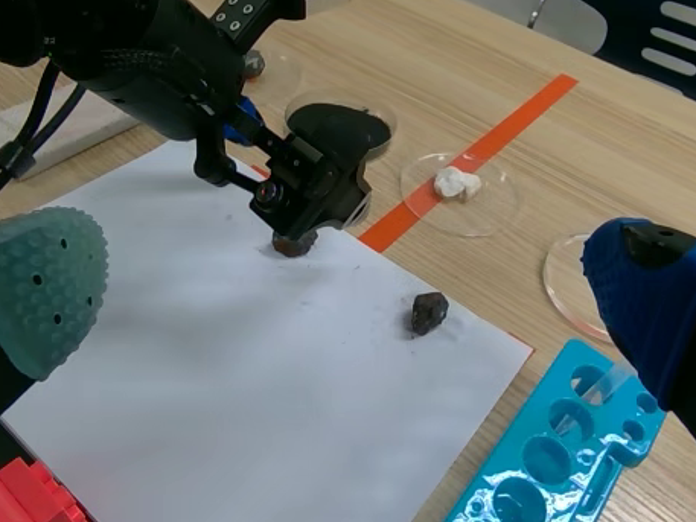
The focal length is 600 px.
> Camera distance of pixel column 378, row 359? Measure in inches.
The camera is 13 in from pixel column 378, row 359.
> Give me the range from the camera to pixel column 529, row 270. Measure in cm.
40 cm, roughly.
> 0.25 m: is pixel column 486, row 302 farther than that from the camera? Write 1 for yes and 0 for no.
1
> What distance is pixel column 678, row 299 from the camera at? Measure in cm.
Close to 9 cm.
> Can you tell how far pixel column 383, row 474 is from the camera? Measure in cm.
Estimated at 30 cm.
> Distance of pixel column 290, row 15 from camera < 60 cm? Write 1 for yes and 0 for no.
1
